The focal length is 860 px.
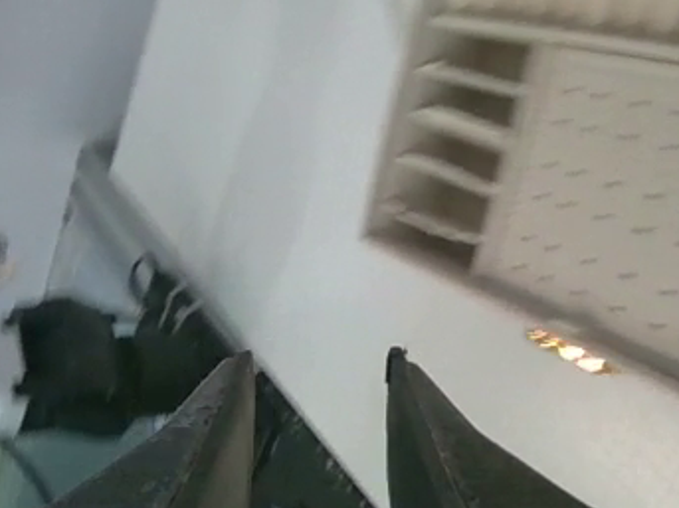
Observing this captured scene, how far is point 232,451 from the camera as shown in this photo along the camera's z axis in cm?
10.7

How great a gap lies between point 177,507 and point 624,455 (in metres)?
0.33

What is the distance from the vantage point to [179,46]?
0.70 metres

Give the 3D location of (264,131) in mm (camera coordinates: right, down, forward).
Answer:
(-53, -85, 597)

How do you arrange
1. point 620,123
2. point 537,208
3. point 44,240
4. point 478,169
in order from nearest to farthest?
1. point 620,123
2. point 537,208
3. point 478,169
4. point 44,240

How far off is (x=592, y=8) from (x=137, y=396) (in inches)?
15.28

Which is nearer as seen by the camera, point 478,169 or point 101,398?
point 478,169

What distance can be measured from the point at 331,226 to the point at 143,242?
24.2 centimetres

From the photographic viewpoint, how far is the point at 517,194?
0.33 meters

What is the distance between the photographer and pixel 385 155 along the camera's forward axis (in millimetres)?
375

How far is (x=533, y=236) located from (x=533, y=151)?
0.03m

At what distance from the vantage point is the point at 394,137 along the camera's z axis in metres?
0.37

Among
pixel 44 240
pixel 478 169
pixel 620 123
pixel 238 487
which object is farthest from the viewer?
pixel 44 240

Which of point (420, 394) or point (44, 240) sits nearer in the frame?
point (420, 394)

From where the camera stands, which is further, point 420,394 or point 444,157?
point 444,157

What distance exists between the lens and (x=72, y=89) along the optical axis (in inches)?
31.54

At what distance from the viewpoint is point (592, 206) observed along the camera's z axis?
0.993ft

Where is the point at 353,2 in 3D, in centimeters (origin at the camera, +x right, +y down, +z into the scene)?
(0.8, -15.4, 52.9)

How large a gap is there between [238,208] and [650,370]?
1.284 ft

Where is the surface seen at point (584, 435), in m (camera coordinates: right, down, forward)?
(0.111, 0.083, 0.386)

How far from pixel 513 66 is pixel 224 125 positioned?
337 millimetres

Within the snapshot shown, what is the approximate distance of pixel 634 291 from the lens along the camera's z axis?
287 mm

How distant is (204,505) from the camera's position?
8.6 centimetres
